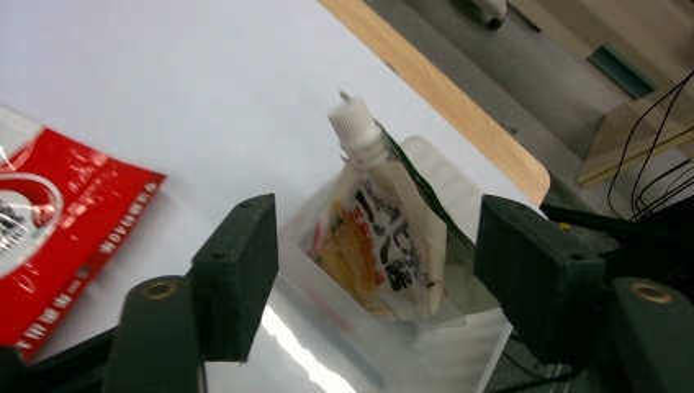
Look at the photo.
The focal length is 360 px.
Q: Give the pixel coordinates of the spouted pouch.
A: (380, 238)
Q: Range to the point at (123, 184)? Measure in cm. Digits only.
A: 24.8
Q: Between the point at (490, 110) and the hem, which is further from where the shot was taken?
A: No hem in view
